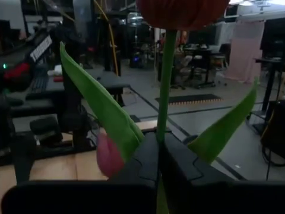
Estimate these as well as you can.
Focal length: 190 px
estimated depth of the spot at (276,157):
2.02 m
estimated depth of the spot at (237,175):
1.80 m
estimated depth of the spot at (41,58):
0.46 m
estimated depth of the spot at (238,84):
4.87 m
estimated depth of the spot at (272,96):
3.05 m
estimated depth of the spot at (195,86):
4.61 m
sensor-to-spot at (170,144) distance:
0.09 m
